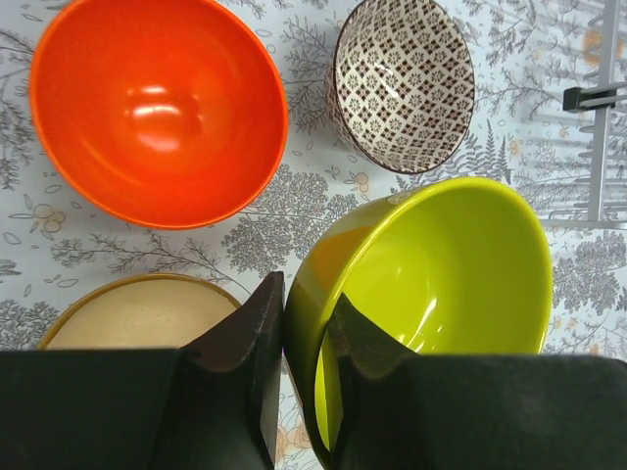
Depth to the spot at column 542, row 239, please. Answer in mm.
It's about 143 millimeters away.
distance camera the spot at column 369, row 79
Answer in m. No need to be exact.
The camera is 0.29 meters from the spot at column 369, row 79.
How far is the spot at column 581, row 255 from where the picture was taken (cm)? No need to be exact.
Approximately 45 centimeters.
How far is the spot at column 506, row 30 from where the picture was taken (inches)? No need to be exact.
It's 14 inches away.
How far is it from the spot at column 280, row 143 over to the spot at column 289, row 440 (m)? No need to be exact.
approx 0.24 meters
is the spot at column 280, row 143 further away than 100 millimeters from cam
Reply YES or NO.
YES
